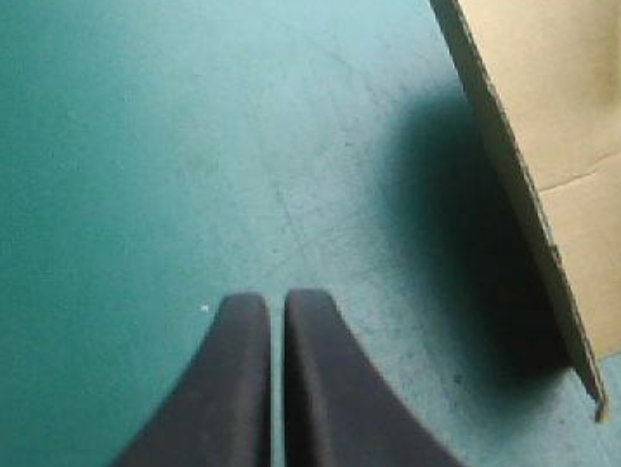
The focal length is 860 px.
Query: Give the 3D distance separating the spot at pixel (575, 0) and the spot at pixel (533, 287). Report lengths in mm.
Result: 132 mm
Query: i need the depth for the spot at pixel (533, 287)
Report lengths in mm.
Result: 389 mm
Query: How far apart, point to point, are the spot at pixel (307, 190) and the spot at pixel (372, 226) (mm)?
Result: 34 mm
Query: How far away from the viewer does the spot at pixel (575, 0) sit (mm)?
Result: 392 mm
Query: The spot at pixel (94, 118) is less than 600 mm from camera, true?
Result: yes
Query: Need depth of the spot at pixel (307, 190) from the camera. Report lengths in mm.
Result: 400 mm
Query: distance camera the spot at pixel (542, 386)
Report lengths in mm.
Result: 376 mm
